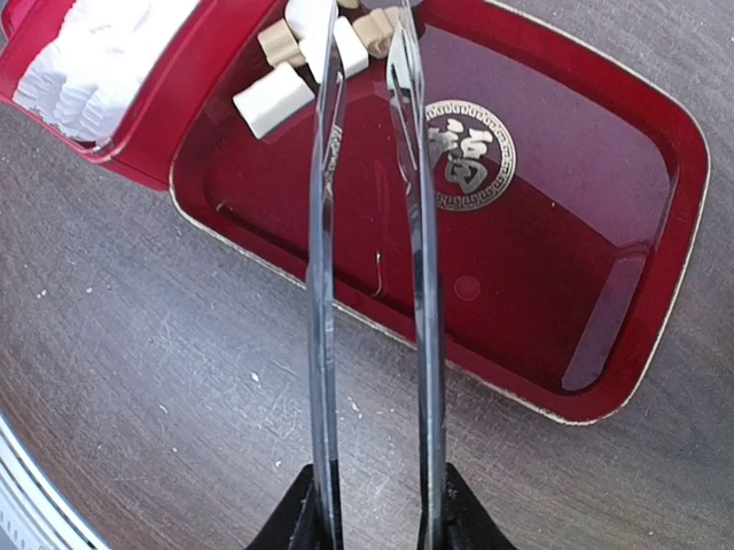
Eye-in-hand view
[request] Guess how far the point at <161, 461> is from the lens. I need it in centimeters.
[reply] Looking through the camera, the point at <161, 461> is about 17.9 centimeters away.
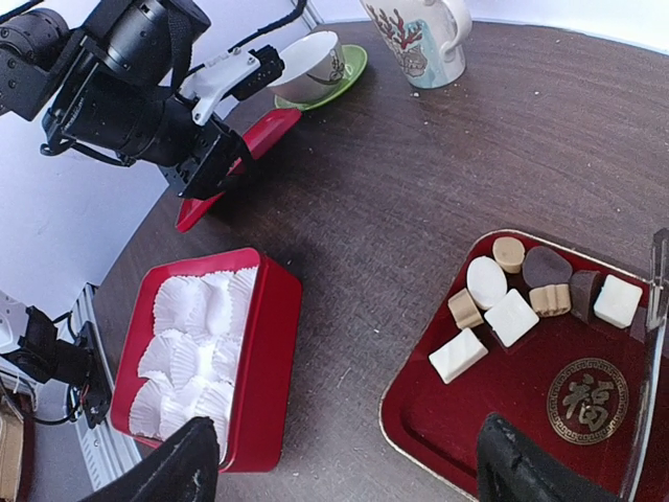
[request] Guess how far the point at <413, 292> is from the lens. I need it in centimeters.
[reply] Looking through the camera, the point at <413, 292> is about 26.9 centimeters away.
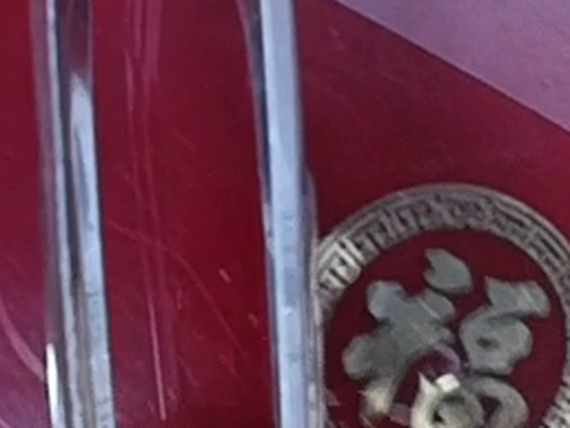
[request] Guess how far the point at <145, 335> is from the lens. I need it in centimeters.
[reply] Looking through the camera, the point at <145, 335> is about 11.8 centimeters away.
